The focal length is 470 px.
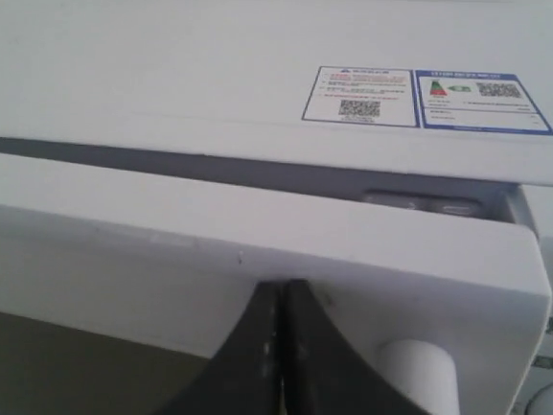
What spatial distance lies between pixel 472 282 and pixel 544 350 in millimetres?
57

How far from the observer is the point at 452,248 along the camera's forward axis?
0.116 metres

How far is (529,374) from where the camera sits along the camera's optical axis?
0.496 ft

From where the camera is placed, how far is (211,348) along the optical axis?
5.68 inches

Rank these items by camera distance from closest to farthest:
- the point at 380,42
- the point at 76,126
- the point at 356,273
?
the point at 356,273 → the point at 76,126 → the point at 380,42

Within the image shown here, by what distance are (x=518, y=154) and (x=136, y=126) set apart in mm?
135

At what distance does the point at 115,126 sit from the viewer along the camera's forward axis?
0.587 feet

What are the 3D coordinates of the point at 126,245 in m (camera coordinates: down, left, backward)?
(0.010, 0.040, -0.128)

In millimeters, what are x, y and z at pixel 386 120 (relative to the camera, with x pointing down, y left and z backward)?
(-33, -42, -179)

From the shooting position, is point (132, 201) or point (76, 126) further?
point (76, 126)

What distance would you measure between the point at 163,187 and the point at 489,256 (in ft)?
0.293

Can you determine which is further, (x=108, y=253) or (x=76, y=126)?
(x=76, y=126)

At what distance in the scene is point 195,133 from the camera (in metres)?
0.172

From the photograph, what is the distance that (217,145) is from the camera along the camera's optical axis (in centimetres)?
16.4

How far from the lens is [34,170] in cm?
14.7

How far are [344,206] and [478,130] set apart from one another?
0.239 feet

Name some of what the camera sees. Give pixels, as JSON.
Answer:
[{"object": "long white handle", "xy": [419, 374]}]

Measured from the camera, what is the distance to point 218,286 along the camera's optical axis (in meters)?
0.128
